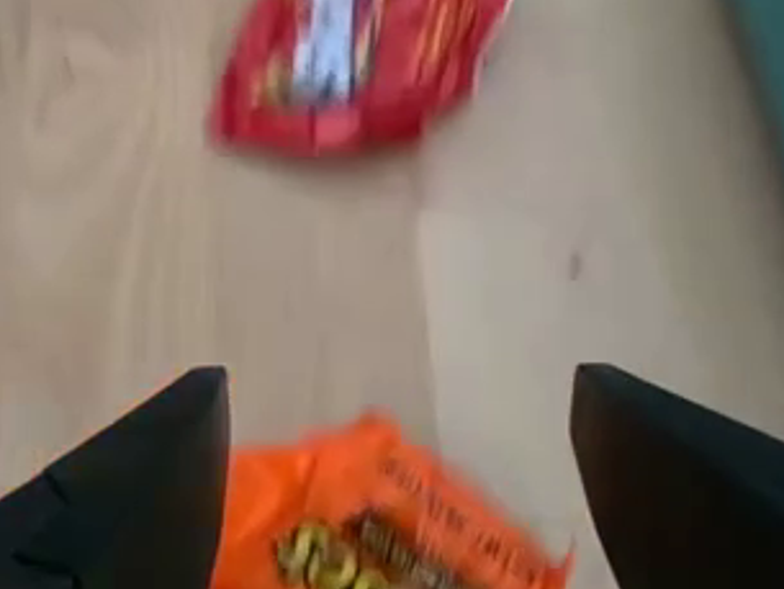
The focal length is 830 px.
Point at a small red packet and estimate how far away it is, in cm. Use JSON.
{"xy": [379, 9], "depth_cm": 20.2}
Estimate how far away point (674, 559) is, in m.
0.079
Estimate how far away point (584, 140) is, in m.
0.212
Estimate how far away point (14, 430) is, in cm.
17.1
